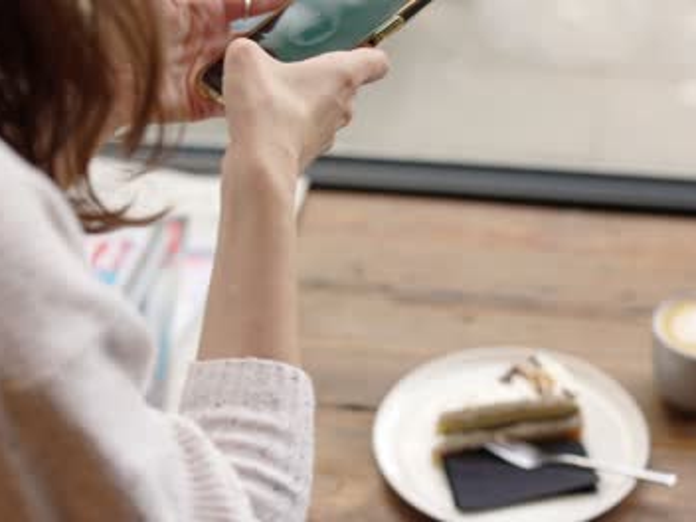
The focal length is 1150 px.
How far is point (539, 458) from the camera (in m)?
0.94
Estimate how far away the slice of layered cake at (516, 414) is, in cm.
95.8
